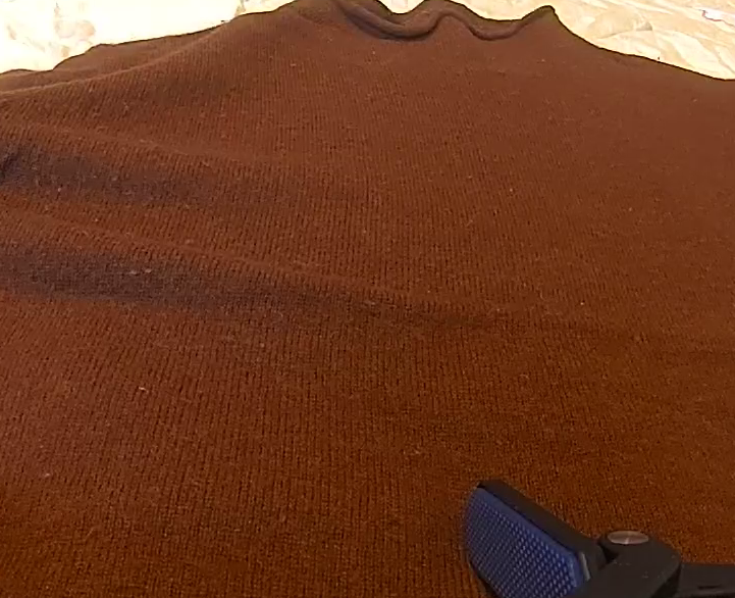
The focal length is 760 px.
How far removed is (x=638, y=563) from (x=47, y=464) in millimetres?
116

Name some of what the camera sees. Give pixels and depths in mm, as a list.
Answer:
- brown sweater (335, 286): 202 mm

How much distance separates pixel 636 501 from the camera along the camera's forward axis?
15.9 centimetres

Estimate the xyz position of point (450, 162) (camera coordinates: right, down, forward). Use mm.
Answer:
(31, -49, 272)

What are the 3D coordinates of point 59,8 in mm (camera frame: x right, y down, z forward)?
(-175, -173, 398)

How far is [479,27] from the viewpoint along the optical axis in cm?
40.7

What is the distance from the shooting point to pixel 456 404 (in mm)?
176

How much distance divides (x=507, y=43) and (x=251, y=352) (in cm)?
28.1

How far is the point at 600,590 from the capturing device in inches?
3.24

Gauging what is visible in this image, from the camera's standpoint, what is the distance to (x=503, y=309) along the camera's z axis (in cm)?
20.5

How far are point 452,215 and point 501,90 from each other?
0.396 feet

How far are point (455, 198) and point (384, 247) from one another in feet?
0.142

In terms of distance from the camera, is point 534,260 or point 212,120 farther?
point 212,120

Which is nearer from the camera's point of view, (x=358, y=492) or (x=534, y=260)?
(x=358, y=492)

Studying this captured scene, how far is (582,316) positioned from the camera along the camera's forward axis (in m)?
0.208

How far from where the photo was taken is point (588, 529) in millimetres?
152

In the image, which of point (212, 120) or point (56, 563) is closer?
point (56, 563)

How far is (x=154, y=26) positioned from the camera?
15.04 inches
